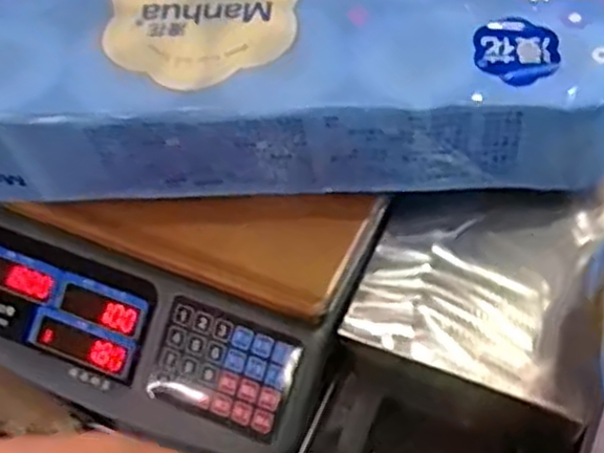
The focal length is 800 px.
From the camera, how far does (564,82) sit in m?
0.531

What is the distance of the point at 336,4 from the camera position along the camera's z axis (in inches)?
22.14

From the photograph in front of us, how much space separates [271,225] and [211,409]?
14.5 cm

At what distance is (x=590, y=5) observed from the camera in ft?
1.839

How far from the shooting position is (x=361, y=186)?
0.614 metres

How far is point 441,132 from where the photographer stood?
552mm

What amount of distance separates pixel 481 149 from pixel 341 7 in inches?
5.51

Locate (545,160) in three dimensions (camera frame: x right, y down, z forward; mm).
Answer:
(180, -49, 575)

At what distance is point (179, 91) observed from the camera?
1.802 feet

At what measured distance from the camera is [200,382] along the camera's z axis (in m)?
0.633

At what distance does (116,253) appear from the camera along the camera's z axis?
2.111 feet

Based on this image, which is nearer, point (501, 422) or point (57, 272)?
point (57, 272)

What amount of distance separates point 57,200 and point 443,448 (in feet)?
1.569

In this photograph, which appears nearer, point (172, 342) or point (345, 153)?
point (345, 153)

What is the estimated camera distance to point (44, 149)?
59.1cm

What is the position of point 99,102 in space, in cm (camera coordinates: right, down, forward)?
(-12.8, -8.0, 54.7)

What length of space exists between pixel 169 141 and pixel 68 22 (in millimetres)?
101

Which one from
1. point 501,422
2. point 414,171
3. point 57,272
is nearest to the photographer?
point 414,171

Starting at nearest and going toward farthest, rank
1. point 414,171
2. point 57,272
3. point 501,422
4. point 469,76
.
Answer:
point 469,76 → point 414,171 → point 57,272 → point 501,422

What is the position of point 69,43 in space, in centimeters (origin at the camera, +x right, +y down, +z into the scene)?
(-15.3, -12.3, 57.4)

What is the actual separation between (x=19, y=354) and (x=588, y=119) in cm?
48.2

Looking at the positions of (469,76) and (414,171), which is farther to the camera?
(414,171)

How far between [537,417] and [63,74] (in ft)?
1.886
